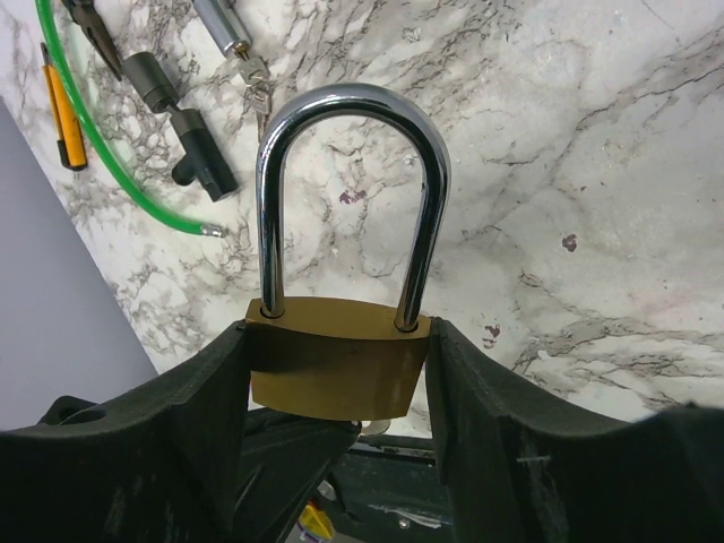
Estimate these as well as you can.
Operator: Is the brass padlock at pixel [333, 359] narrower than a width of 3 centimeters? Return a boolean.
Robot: False
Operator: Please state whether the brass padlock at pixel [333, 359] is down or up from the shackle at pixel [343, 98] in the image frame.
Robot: down
